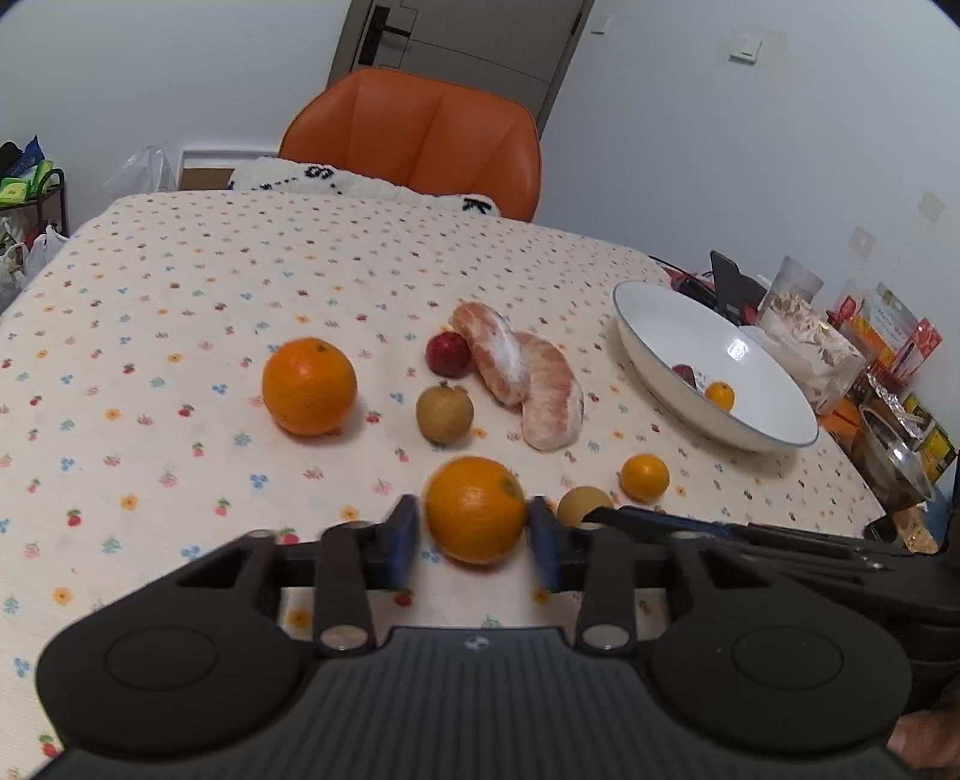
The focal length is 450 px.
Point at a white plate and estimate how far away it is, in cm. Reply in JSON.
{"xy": [665, 329], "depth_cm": 37.4}
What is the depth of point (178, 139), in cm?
110.4
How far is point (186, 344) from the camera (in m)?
0.199
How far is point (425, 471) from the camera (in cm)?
19.1
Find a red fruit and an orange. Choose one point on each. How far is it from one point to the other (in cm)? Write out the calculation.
Red fruit: at (448, 350), depth ≈ 23.6 cm
Orange: at (308, 377), depth ≈ 16.7 cm
Gap in the image plane ≈ 5.4 cm
Depth gap = 23.6 − 16.7 = 6.9 cm
Total distance = √(gap in the image plane² + depth gap²) = √(5.4² + 6.9²) = 8.8 cm
